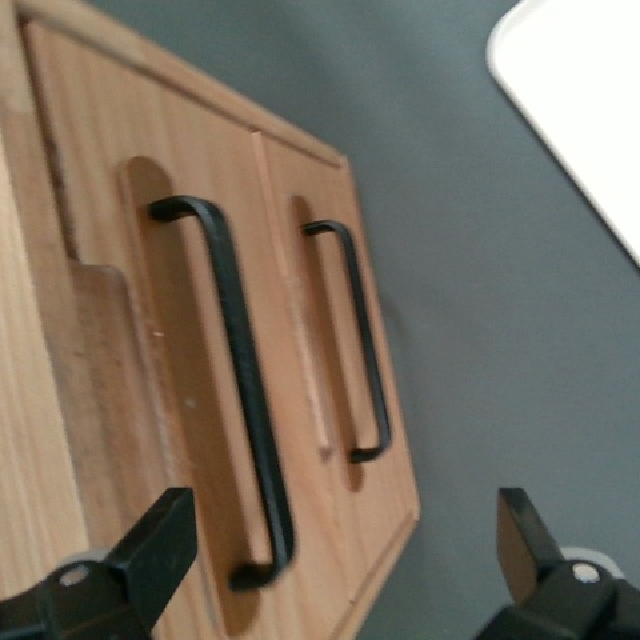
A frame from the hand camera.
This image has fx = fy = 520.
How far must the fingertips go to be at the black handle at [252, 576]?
9.5 centimeters.
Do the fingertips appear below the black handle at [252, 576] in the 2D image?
No.
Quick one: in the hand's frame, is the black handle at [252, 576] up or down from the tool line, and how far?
Down 6.4 centimeters.
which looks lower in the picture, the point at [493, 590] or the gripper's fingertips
The point at [493, 590].
